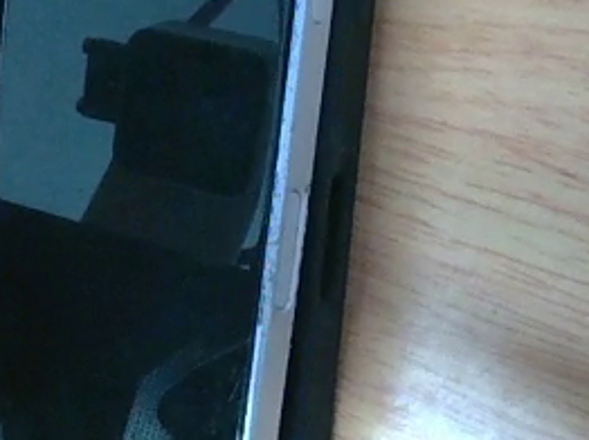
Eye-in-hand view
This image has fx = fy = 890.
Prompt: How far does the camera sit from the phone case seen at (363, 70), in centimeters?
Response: 13.6

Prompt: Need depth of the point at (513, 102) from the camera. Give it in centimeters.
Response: 12.9

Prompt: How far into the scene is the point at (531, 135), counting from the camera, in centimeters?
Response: 12.7

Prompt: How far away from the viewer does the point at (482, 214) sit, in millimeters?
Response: 131

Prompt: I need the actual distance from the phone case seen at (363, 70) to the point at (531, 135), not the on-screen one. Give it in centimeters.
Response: 2.7

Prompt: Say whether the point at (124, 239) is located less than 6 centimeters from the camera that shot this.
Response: No.

